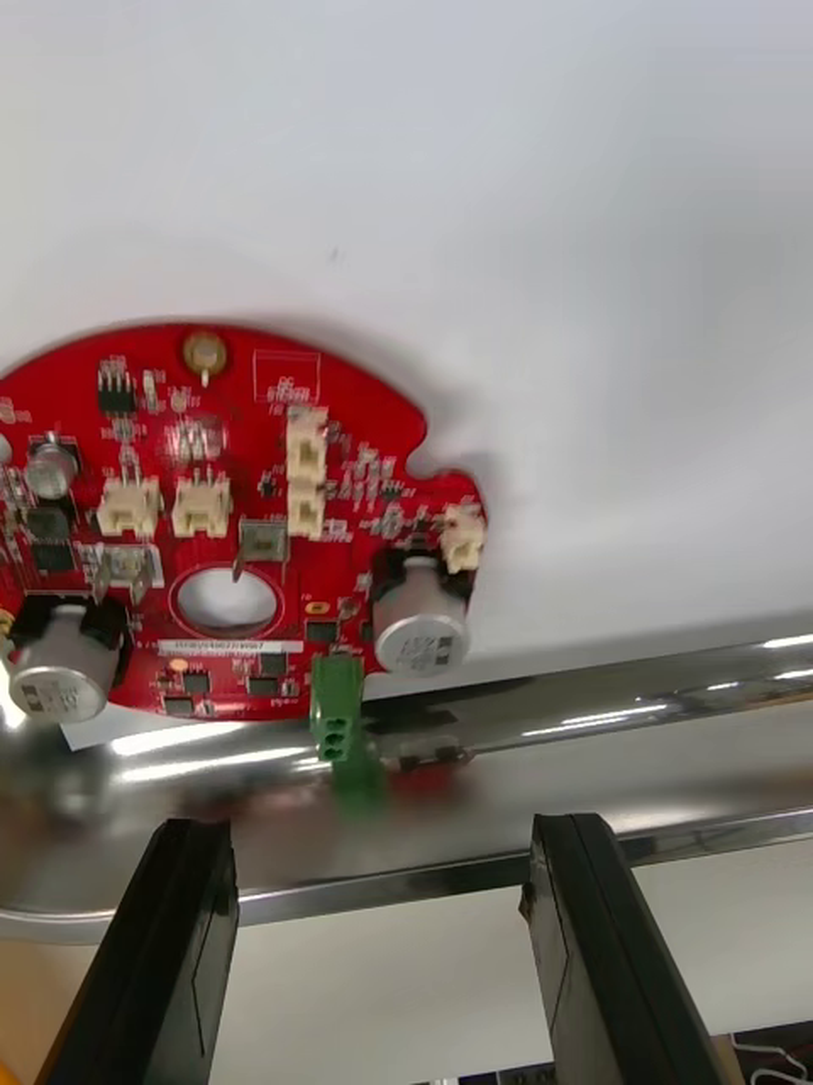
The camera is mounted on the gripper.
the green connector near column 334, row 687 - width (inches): 0.4
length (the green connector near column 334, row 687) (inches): 0.9
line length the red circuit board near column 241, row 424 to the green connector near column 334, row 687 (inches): 2.3
